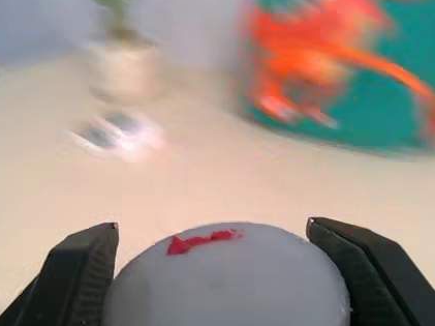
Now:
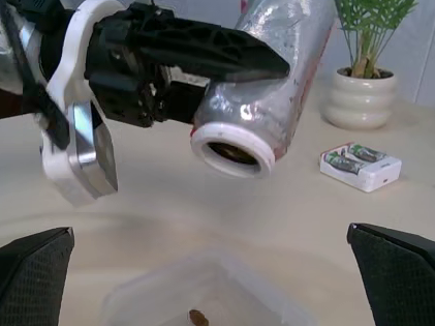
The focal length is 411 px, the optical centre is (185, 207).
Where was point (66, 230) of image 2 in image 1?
on the gripper
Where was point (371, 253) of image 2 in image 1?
on the gripper
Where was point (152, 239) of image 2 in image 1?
out of view
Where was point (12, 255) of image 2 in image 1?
on the gripper
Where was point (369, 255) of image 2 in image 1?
on the gripper
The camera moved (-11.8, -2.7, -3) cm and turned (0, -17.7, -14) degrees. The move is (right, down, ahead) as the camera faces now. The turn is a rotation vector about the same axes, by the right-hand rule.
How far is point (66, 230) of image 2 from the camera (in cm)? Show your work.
Same point in image 1: it moves with the camera, so can't triangulate
Depth by eye ≈ 10.1 cm
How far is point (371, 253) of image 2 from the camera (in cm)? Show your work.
Same point in image 1: it moves with the camera, so can't triangulate
Depth by eye ≈ 9.4 cm
